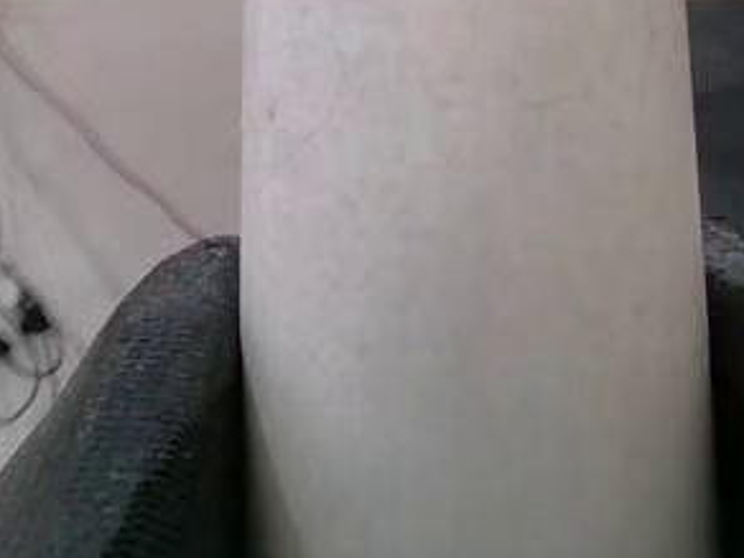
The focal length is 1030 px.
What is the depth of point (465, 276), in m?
0.066
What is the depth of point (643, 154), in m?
0.070
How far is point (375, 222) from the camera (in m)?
0.068
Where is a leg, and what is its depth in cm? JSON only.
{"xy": [470, 177], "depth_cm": 6.7}
